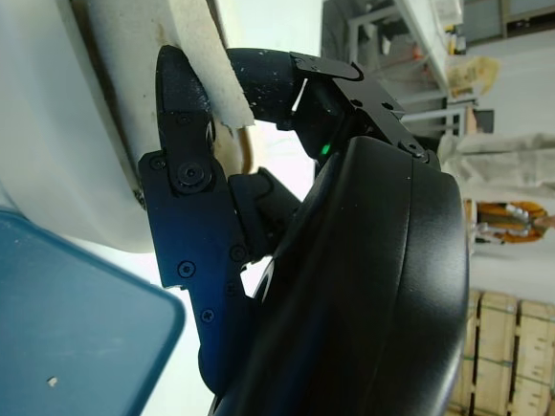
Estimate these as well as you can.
Q1. Which sits closer to the camera, the point at 492,321 or the point at 55,403, in this frame?
A1. the point at 55,403

Q2. Estimate the camera's range to the point at 141,376.
A2. about 12.6 inches

Q3. the depth at the point at 531,267?
A3. about 115.8 inches

Q4. What's the distance to the point at 156,158 from the camera position?
A4. about 3.1 inches

Q5. Need depth of the point at 229,316 from the camera.
A5. about 2.8 inches

Q6. Report the depth value at the point at 519,315.
A6. about 107.0 inches

